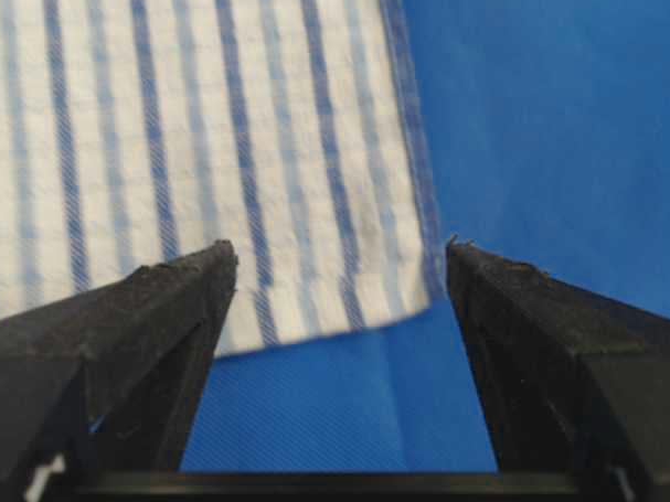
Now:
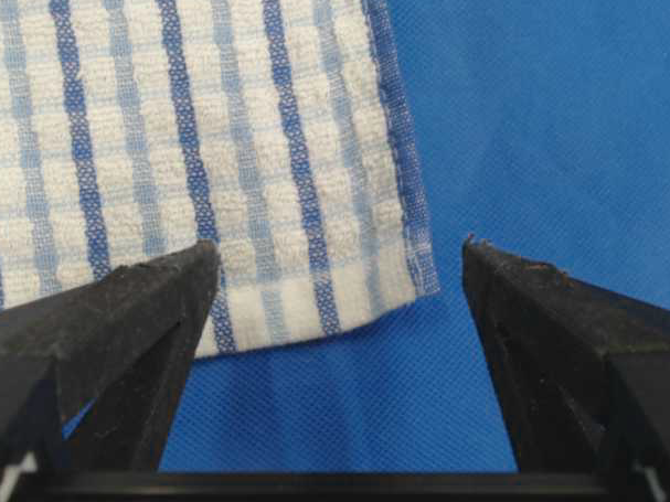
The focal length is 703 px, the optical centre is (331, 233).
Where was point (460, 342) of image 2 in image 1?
hidden
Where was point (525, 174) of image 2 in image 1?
[540, 234]
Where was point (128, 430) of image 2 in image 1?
on the gripper
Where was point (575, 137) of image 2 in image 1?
[583, 203]
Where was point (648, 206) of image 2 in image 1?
[645, 264]
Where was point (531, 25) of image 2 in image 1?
[545, 109]
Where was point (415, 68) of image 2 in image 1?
[447, 143]
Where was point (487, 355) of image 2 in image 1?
on the gripper
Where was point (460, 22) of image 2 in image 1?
[486, 105]
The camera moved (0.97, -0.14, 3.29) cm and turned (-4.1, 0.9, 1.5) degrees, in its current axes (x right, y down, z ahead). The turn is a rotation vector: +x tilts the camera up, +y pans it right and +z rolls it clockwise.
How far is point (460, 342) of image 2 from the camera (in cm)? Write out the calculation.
In image 1: hidden, so can't triangulate
Depth by eye: about 17.8 cm
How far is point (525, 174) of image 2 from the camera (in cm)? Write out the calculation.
In image 1: (540, 234)
Lens distortion: small
Corrected for the turn = (540, 234) rotated by (4.1, -0.9, -1.5) degrees = (528, 178)
Parallax in y = 178 - 174 = 4 px, too small to triangulate
Depth by eye: about 18.3 cm
